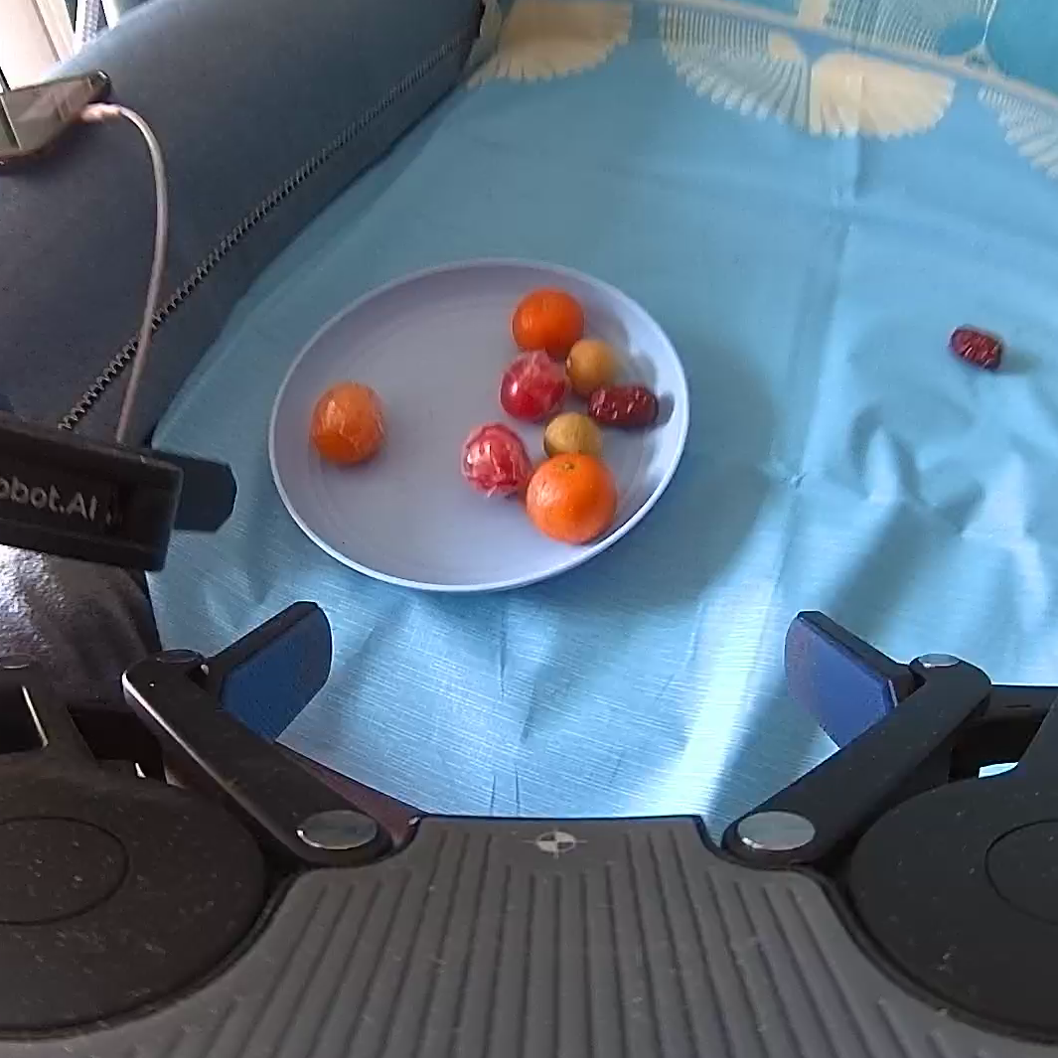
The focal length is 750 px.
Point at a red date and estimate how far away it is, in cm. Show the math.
Location: (623, 404)
Endpoints: (589, 406), (658, 406)
Span in pixels = 658 - 589 = 69 px
Physical span ≈ 3.2 cm
Distance from the camera = focal length * physical span / span in pixels = 750 * 3.2 / 69 = 34.8 cm
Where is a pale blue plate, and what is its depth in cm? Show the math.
Location: (429, 342)
Endpoints: (270, 426), (687, 426)
Span in pixels = 687 - 270 = 417 px
Physical span ≈ 19.9 cm
Distance from the camera = focal length * physical span / span in pixels = 750 * 19.9 / 417 = 35.8 cm
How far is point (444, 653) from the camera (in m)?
0.298
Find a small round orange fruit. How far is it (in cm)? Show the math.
Location: (347, 417)
Endpoints: (347, 381), (347, 465)
Span in pixels = 465 - 381 = 84 px
Physical span ≈ 4.0 cm
Distance from the camera = focal length * physical span / span in pixels = 750 * 4.0 / 84 = 35.7 cm
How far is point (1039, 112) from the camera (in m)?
0.520
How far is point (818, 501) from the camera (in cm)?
32.8
